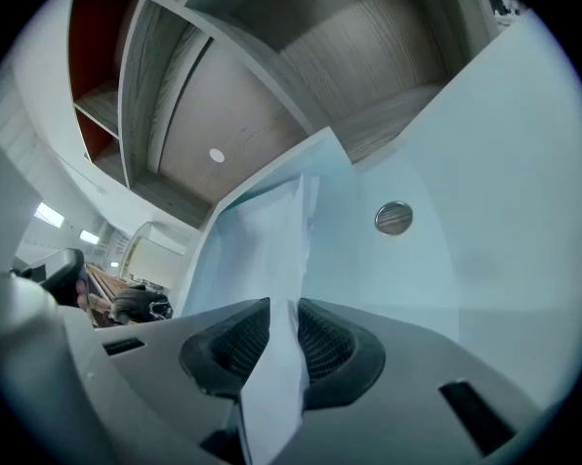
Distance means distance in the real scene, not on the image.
- How far is it from the point at <356, 243> over to the point at <265, 200>?
- 11.0 centimetres.
- Estimate the camera's range to the point at <387, 274>.
- 8.4 centimetres.
- Work out which of the point at <302, 100> and the point at <356, 243> is closer to the camera.
- The point at <356, 243>.
- Tell me how far into the scene the point at <220, 155> sits, measured from the camera.
- 37.0 centimetres.
